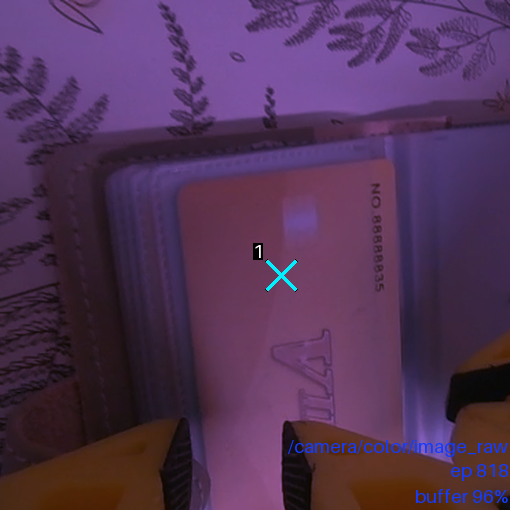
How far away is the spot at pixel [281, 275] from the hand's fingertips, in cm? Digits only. 3.3
